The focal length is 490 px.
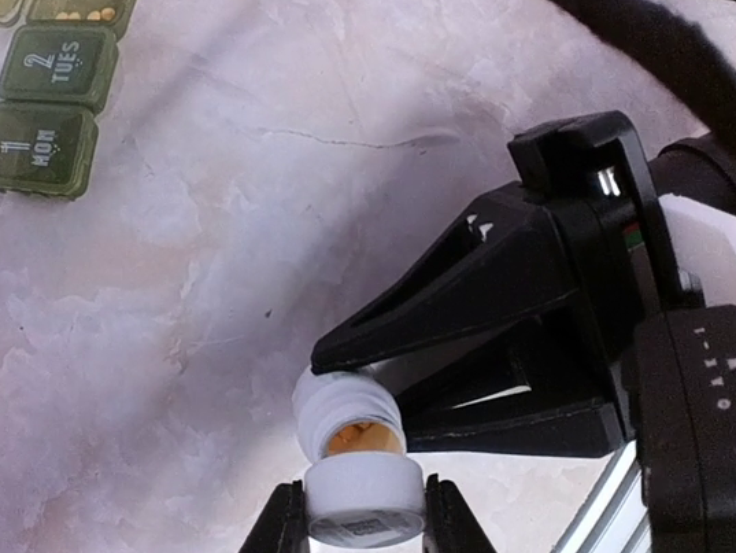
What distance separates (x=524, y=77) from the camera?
0.189 metres

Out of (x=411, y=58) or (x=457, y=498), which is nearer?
(x=457, y=498)

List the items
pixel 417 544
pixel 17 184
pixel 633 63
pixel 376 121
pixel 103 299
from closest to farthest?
pixel 417 544
pixel 17 184
pixel 103 299
pixel 376 121
pixel 633 63

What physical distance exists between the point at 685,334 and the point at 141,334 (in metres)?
0.154

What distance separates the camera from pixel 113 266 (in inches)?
5.91

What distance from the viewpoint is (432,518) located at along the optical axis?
0.078 metres

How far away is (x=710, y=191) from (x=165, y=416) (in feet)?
0.605

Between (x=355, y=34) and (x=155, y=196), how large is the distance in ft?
0.320

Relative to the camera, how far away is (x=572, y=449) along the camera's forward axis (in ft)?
0.391

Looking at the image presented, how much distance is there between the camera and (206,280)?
15.7 centimetres

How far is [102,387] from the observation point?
0.483ft

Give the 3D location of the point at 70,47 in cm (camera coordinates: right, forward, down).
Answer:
(-9.7, 12.5, -7.4)

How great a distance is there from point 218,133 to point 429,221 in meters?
0.082

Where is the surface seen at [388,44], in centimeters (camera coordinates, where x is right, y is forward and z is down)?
(0.8, 17.6, -9.1)

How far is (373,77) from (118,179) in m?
0.101

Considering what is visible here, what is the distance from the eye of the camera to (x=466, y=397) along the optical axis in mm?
148

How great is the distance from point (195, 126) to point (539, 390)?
141 mm

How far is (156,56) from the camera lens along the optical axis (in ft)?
0.510

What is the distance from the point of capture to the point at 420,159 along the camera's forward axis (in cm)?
17.6

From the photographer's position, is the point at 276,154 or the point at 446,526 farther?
the point at 276,154

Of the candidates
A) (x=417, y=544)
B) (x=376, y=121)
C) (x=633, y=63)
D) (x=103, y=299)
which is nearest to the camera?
(x=417, y=544)

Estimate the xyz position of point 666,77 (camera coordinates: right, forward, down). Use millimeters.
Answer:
(162, 212, -106)

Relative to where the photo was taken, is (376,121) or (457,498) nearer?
(457,498)
